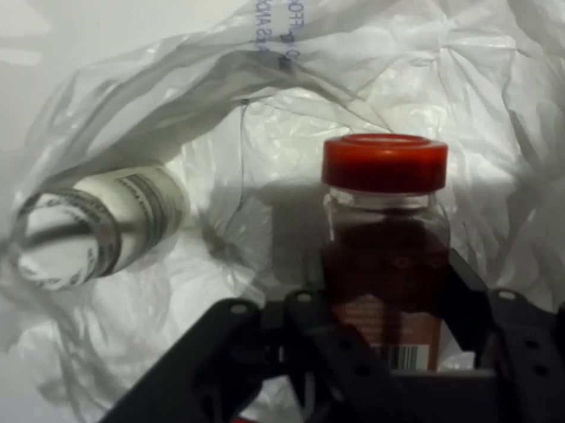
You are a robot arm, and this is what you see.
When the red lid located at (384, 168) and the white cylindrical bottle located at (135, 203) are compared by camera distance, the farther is the white cylindrical bottle.
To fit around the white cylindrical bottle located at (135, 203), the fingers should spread 4.2cm.
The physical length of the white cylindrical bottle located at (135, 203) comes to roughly 8.5cm.
